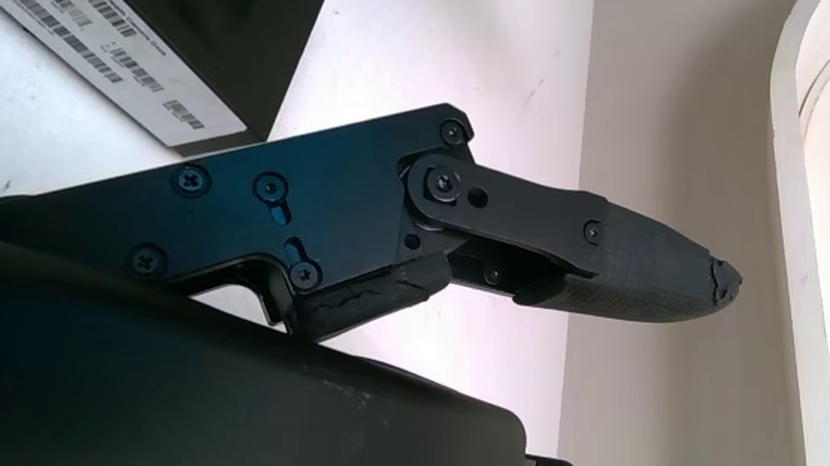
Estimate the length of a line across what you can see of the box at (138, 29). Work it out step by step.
Actual size ≈ 8.9 cm
Endpoints: (26, 29), (311, 29)
Size in pixels = 311 - 26 = 285 px
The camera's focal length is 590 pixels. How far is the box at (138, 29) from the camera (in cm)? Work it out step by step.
Distance from the camera = focal length × actual size / size in pixels = 590 × 8.9 / 285 = 18.4 cm
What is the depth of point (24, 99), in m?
0.172
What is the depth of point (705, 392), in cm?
62.0
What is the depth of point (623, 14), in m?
0.904
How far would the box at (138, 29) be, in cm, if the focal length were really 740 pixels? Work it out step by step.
Distance from the camera = focal length × actual size / size in pixels = 740 × 8.9 / 285 = 23.1 cm
